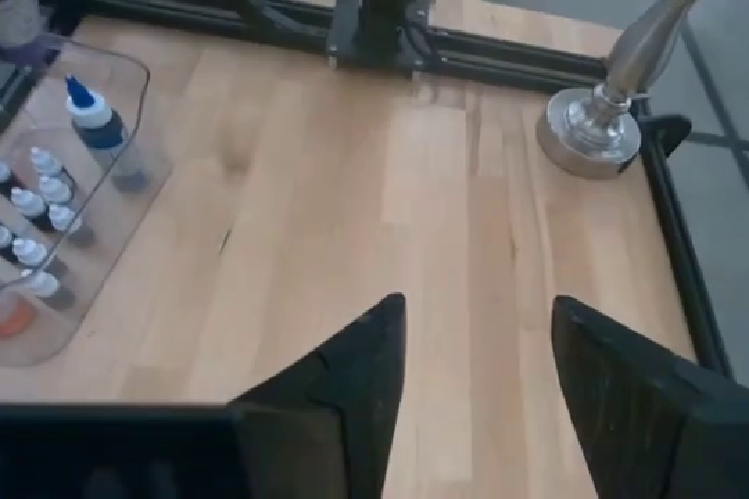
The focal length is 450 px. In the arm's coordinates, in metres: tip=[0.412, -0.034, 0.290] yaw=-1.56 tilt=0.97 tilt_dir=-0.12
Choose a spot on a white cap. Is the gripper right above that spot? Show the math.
White cap: at (43, 284)
Spot straight below the gripper: (377, 480)
Error right in the image: about -0.270 m
Error up in the image: about 0.122 m
Image right, in the arm's axes = (cos(yaw), sin(yaw)) = (cos(-1.56), sin(-1.56)) = (0.011, -1.000)
Image up, in the arm's axes = (-sin(yaw), cos(yaw)) = (1.000, 0.011)
Move = error right * image right + error up * image up = -0.270 * (0.011, -1.000) + 0.122 * (1.000, 0.011) = (0.119, 0.271) m
New position = tip + move = (0.412, -0.034) + (0.119, 0.271) = (0.531, 0.237) m
Length of the move = sqrt(0.119^2 + 0.271^2) = 0.296 m
Lined up (within 0.02 m)? 0.296 >= 0.02, so no
